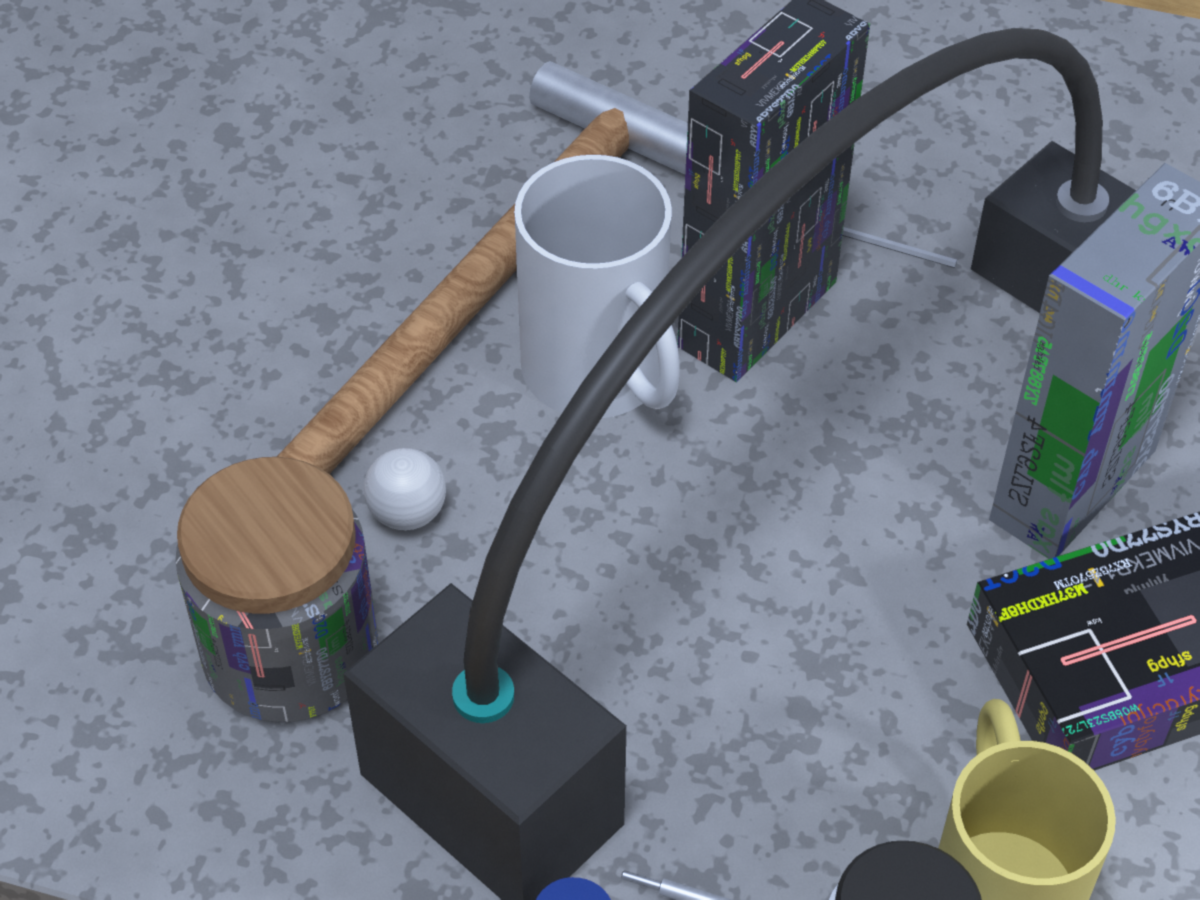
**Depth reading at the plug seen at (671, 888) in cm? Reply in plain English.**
I'd estimate 93.5 cm.

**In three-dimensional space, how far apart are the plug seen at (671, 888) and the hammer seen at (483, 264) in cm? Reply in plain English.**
36.1 cm

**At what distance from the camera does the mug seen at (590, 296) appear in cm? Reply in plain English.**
103.0 cm from the camera.

